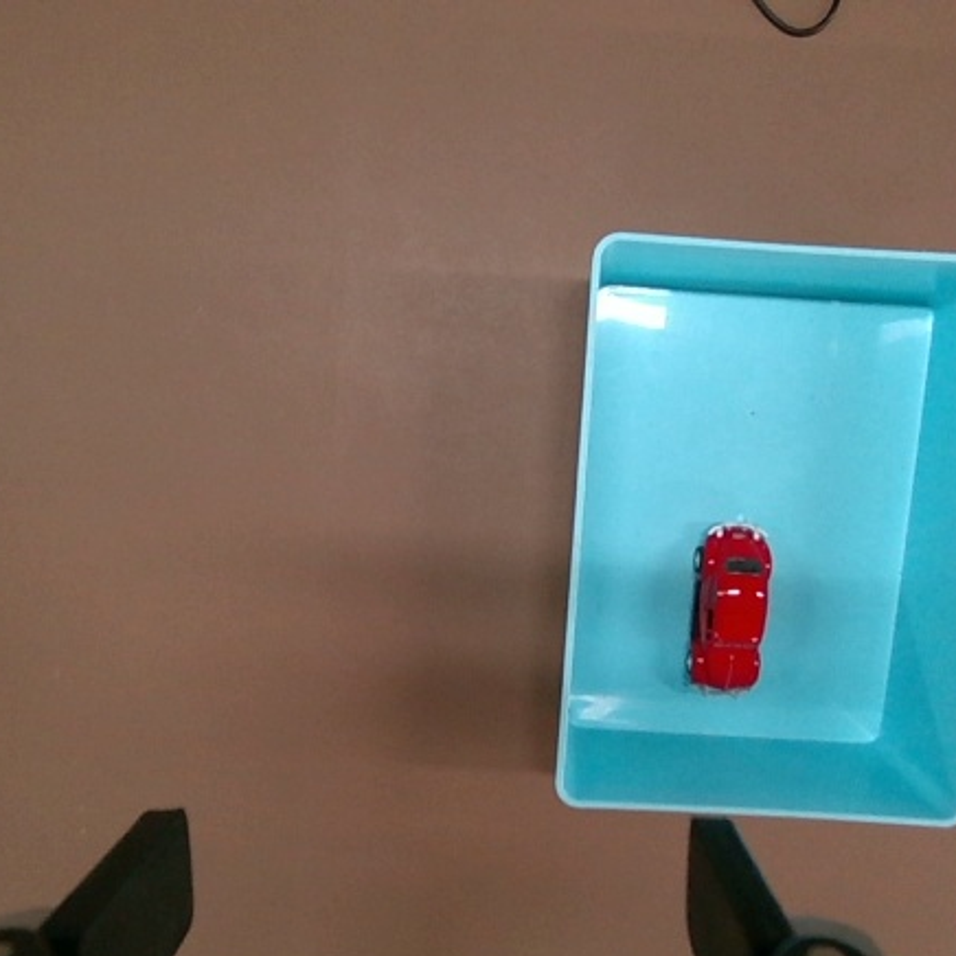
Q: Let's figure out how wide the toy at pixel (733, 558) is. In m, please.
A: About 0.044 m.
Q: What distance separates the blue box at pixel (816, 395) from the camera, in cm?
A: That's 55.1 cm.
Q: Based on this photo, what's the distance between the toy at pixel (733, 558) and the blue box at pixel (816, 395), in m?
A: Looks like 0.123 m.
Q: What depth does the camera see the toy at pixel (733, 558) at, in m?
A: The toy at pixel (733, 558) sits about 0.528 m away.
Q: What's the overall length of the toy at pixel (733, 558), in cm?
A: Around 10.6 cm long.
